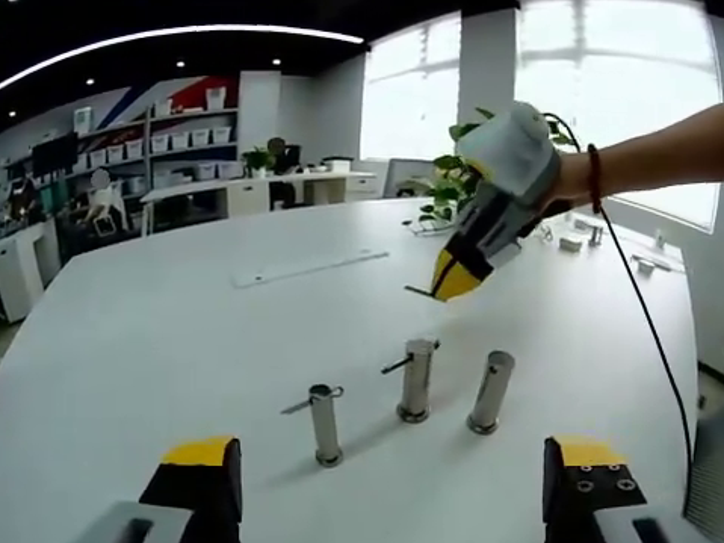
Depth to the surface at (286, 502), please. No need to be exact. about 155 millimeters
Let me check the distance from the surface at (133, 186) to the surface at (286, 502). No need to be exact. about 5404 millimeters
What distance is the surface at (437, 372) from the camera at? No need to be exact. about 282 millimeters
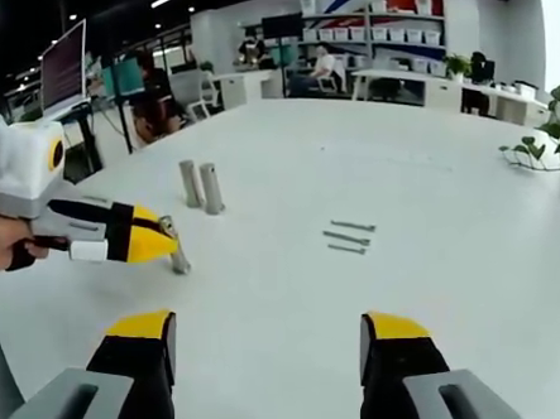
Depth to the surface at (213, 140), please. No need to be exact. about 636 millimeters
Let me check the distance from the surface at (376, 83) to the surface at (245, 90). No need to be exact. about 1970 millimeters
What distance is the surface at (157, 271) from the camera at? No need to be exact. about 252 millimeters
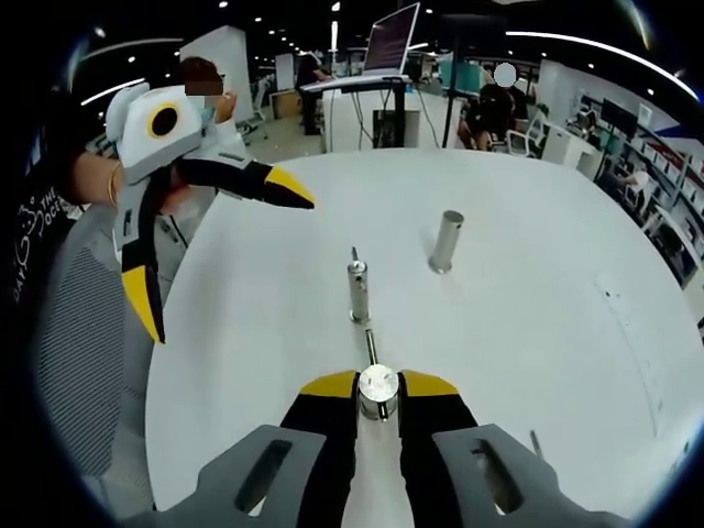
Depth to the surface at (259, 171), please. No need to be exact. about 167 millimeters
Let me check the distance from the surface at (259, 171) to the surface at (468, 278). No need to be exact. about 225 millimeters
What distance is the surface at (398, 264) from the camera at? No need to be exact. about 243 millimeters
